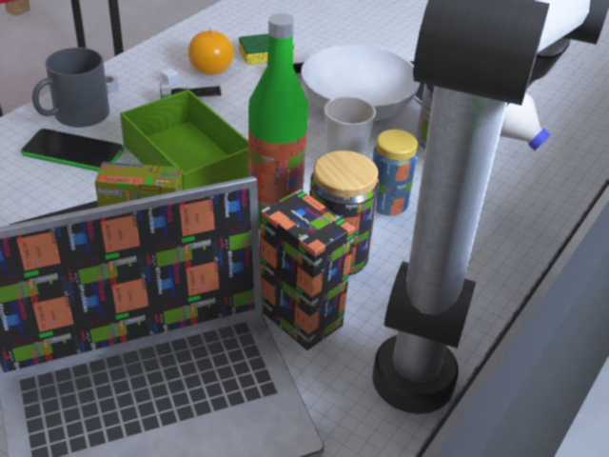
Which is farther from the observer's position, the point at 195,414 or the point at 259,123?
the point at 259,123

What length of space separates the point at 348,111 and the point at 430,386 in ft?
1.609

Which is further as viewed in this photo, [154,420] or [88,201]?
[88,201]

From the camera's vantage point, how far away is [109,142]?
48.55 inches

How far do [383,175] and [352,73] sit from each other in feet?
1.193

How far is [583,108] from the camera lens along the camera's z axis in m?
1.392

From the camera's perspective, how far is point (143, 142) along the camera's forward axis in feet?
3.846

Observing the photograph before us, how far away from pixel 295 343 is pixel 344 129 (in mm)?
348

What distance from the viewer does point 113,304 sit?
888mm

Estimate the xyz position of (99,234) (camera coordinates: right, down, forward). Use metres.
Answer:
(-0.214, 0.006, 0.834)

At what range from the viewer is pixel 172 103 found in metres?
1.253

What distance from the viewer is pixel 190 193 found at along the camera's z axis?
85.1cm

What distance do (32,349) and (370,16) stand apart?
40.10 inches

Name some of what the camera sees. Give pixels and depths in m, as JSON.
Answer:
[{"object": "cup", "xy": [345, 131], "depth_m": 1.157}, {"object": "bowl", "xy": [361, 77], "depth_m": 1.402}]

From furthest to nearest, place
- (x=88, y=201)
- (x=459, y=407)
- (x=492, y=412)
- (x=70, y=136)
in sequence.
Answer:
(x=459, y=407) → (x=70, y=136) → (x=88, y=201) → (x=492, y=412)

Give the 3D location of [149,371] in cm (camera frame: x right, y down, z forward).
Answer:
(-17.4, 16.2, 90.3)

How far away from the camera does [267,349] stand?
935 millimetres

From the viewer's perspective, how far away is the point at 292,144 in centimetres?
101.6
